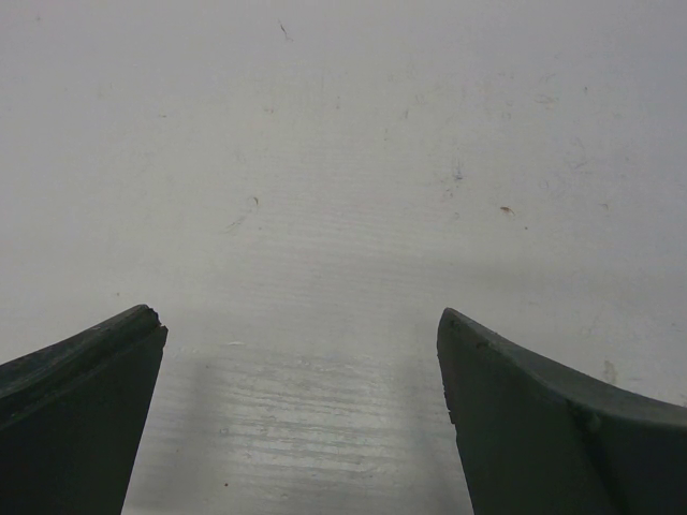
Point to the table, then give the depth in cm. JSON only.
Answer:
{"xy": [309, 141], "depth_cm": 23.2}

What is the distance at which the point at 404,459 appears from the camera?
169 mm

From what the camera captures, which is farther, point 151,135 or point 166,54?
point 166,54

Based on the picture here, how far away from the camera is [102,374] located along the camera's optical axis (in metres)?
0.10

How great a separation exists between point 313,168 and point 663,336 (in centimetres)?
16.5

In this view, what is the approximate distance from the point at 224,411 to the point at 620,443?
0.458 feet

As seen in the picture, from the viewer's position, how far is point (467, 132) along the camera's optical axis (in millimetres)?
239

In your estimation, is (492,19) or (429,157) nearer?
(429,157)

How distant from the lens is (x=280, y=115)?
0.24m

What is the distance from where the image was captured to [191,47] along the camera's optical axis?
257 millimetres

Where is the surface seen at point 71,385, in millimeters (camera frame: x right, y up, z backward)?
(-54, -25, -87)

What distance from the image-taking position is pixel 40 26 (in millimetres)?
258

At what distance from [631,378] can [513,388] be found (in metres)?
0.12

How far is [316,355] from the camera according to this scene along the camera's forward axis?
18.4 centimetres

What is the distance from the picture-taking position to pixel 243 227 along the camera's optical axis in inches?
8.16

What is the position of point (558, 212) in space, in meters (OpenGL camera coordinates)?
(0.098, 0.020, -0.220)

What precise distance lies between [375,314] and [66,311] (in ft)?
0.42

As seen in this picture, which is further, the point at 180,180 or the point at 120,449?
the point at 180,180
